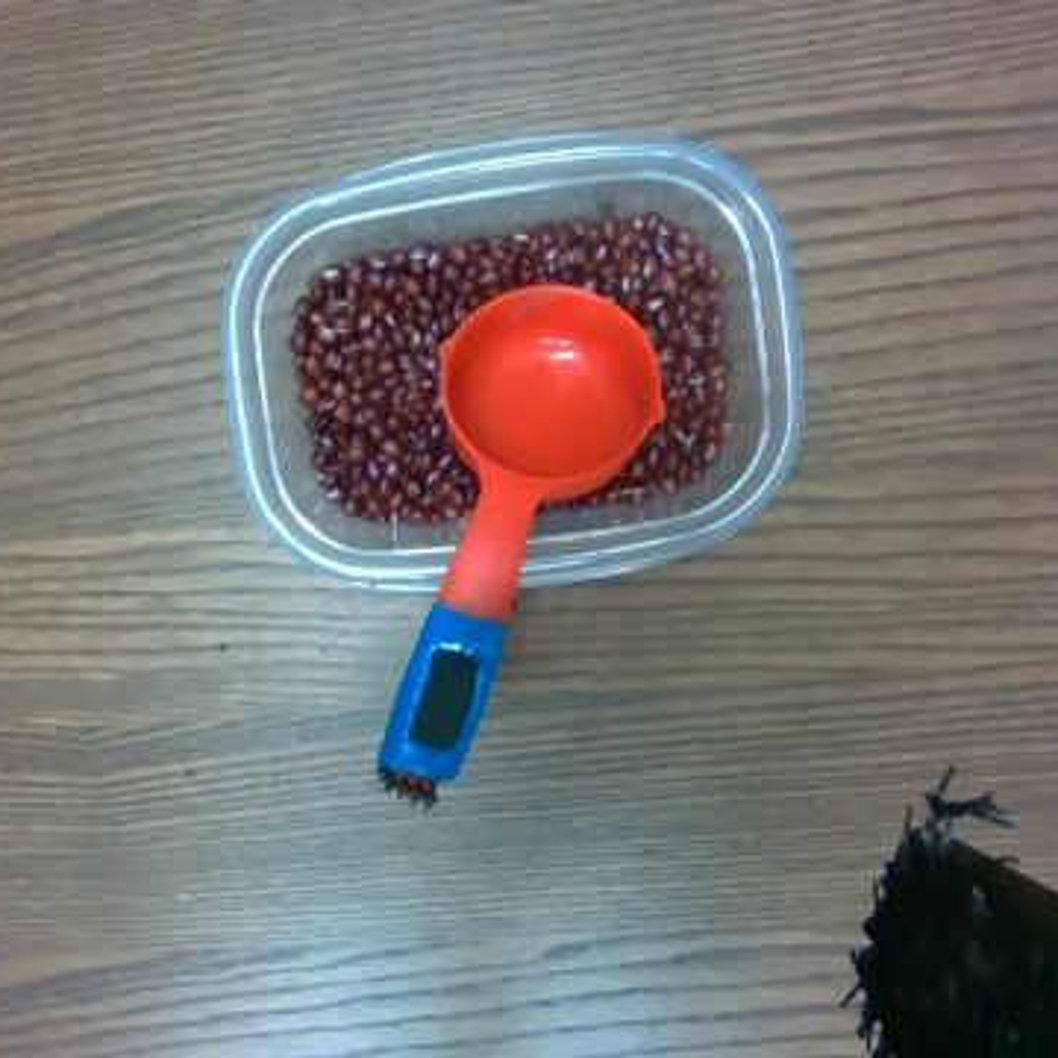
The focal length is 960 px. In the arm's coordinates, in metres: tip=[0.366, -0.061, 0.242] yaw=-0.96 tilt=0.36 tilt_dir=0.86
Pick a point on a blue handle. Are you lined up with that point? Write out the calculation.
Blue handle: pixel (462, 642)
Going straight down, the gripper lands at: (482, 604)
Error right in the image: about -0.005 m
Error up in the image: about -0.010 m
Image right, in the arm's axes = (cos(yaw), sin(yaw)) = (cos(-0.96), sin(-0.96)) = (0.574, -0.819)
Image up, in the arm's axes = (-sin(yaw), cos(yaw)) = (0.819, 0.574)
Move = error right * image right + error up * image up = -0.005 * (0.574, -0.819) + (-0.010) * (0.819, 0.574) = (-0.011, -0.002) m
Goal = tip + move = (0.366, -0.061) + (-0.011, -0.002) = (0.355, -0.063) m
Length of the move = sqrt((-0.011)^2 + (-0.002)^2) = 0.011 m
Lined up (within 0.02 m)? 0.011 < 0.02, so yes
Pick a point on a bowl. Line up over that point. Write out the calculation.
Bowl: pixel (474, 192)
Going straight down, the gripper lands at: (482, 604)
Error right in the image: about -0.004 m
Error up in the image: about 0.114 m
Image right, in the arm's axes = (cos(yaw), sin(yaw)) = (cos(-0.96), sin(-0.96)) = (0.574, -0.819)
Image up, in the arm's axes = (-sin(yaw), cos(yaw)) = (0.819, 0.574)
Move = error right * image right + error up * image up = -0.004 * (0.574, -0.819) + 0.114 * (0.819, 0.574) = (0.091, 0.069) m
Goal = tip + move = (0.366, -0.061) + (0.091, 0.069) = (0.457, 0.008) m
Length of the move = sqrt(0.091^2 + 0.069^2) = 0.114 m
Lined up before moving (within 0.02 m)? 0.114 >= 0.02, so no
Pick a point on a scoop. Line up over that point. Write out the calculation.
Scoop: pixel (553, 368)
Going straight down, the gripper lands at: (482, 604)
Error right in the image: about 0.020 m
Error up in the image: about 0.067 m
Image right, in the arm's axes = (cos(yaw), sin(yaw)) = (cos(-0.96), sin(-0.96)) = (0.574, -0.819)
Image up, in the arm's axes = (-sin(yaw), cos(yaw)) = (0.819, 0.574)
Move = error right * image right + error up * image up = 0.020 * (0.574, -0.819) + 0.067 * (0.819, 0.574) = (0.066, 0.022) m
Goal = tip + move = (0.366, -0.061) + (0.066, 0.022) = (0.432, -0.039) m
Length of the move = sqrt(0.066^2 + 0.022^2) = 0.070 m
Lined up before moving (within 0.02 m)? 0.070 >= 0.02, so no
